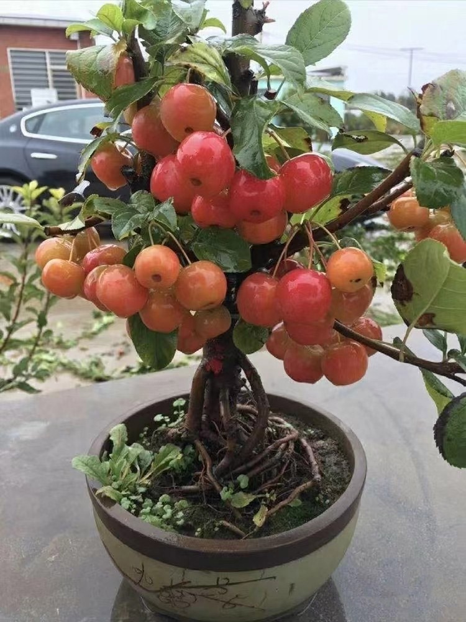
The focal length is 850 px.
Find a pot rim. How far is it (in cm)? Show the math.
Location: (232, 548)
Endpoints: (105, 525), (356, 505)
Size in the image = sqrt((356 - 105)^2 + (525 - 505)^2) = 252 px
Physical size ≈ 20.7 cm
Distance = focal length * physical size / size in the image = 850 * 20.7 / 252 = 69.8 cm
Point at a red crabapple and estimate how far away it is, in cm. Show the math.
Location: (205, 163)
Endpoints: (196, 132), (215, 194)
Size in the image = sqrt((215 - 196)^2 + (194 - 132)^2) = 65 px
Physical size ≈ 4.3 cm
Distance = focal length * physical size / size in the image = 850 * 4.3 / 65 = 56.2 cm
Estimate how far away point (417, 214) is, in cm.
62.6
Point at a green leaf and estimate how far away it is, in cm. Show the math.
Location: (251, 134)
Endpoints: (251, 97), (253, 174)
Size in the image = sqrt((253 - 251)^2 + (174 - 97)^2) = 77 px
Physical size ≈ 5.2 cm
Distance = focal length * physical size / size in the image = 850 * 5.2 / 77 = 57.4 cm
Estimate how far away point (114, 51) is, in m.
0.599
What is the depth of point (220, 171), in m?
0.562
